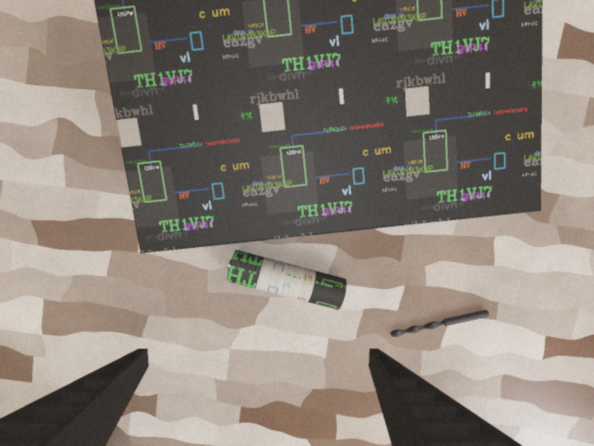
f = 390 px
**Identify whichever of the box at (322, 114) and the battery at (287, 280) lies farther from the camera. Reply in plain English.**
Ranking the box at (322, 114) and the battery at (287, 280) by depth, the farther comes out as the battery.

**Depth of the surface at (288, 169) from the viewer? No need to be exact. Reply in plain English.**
The estimated depth of the surface at (288, 169) from the camera is 15 cm.

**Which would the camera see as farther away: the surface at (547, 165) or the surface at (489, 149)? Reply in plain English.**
Between the surface at (547, 165) and the surface at (489, 149), the greater distance from the camera belongs to the surface at (547, 165).

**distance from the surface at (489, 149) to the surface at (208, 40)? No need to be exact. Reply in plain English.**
The surface at (489, 149) and the surface at (208, 40) are 11 cm apart.

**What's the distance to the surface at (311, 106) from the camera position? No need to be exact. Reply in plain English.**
In camera coordinates, the surface at (311, 106) has a depth of 15 cm.

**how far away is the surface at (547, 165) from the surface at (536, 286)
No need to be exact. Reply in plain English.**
The actual distance between the surface at (536, 286) and the surface at (547, 165) is close to 7 cm.

